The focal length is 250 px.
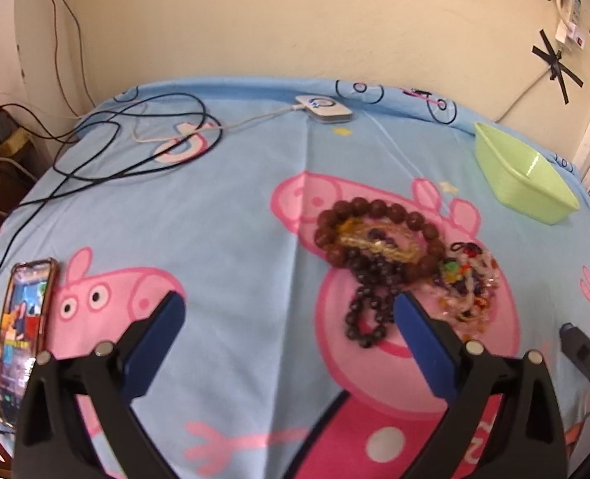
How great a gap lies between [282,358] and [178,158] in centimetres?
24.0

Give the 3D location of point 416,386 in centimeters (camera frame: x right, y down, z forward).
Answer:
(7.6, 9.2, 12.7)

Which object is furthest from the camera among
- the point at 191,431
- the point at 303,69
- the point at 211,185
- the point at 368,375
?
the point at 303,69

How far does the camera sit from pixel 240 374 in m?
0.130

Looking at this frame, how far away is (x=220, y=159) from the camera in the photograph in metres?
0.262

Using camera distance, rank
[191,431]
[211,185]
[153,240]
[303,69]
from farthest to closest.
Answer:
1. [303,69]
2. [211,185]
3. [153,240]
4. [191,431]

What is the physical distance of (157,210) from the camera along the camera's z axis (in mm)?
206

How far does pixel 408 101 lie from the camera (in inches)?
14.00

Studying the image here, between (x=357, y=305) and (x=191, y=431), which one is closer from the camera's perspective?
(x=191, y=431)

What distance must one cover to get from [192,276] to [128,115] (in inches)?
14.65

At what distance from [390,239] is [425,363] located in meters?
0.118

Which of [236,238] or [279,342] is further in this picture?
[236,238]

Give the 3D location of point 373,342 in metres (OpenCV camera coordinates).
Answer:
(0.048, 0.063, 0.141)

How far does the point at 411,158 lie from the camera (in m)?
0.288

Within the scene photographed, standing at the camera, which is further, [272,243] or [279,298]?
[272,243]

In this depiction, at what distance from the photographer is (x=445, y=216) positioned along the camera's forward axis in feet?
0.732

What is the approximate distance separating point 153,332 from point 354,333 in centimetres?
11.2

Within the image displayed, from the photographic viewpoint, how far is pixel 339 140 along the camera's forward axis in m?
0.301

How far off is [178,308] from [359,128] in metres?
0.328

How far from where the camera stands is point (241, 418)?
4.43 inches

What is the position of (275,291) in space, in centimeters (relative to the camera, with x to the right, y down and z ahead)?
(-1.3, 3.4, 16.5)

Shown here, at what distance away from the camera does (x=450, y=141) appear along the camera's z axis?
338mm

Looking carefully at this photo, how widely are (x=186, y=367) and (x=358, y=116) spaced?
1.278 feet
